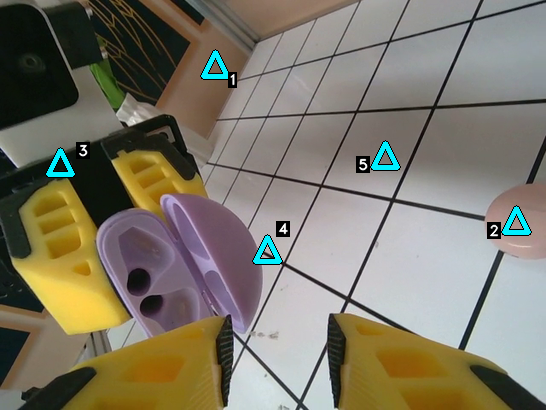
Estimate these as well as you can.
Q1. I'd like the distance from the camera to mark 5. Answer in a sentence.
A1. The depth is 34.3 centimetres.

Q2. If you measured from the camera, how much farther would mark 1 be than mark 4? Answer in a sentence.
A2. Mark 1 sits 36.6 centimetres further back.

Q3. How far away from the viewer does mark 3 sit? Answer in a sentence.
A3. The depth is 15.0 centimetres.

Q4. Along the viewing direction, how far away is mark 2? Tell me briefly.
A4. Somewhere near 21.3 centimetres.

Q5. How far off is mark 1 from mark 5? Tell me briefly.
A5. Straight line: 58.1 centimetres.

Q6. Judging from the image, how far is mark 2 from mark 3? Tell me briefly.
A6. Approximately 26.1 centimetres.

